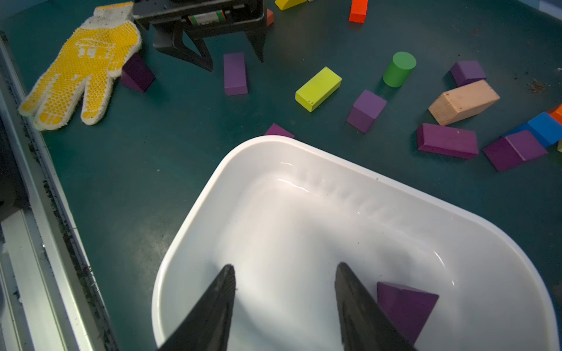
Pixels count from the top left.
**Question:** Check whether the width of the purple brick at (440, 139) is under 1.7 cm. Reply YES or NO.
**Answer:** NO.

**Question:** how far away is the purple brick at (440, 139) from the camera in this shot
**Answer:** Around 23.5 cm.

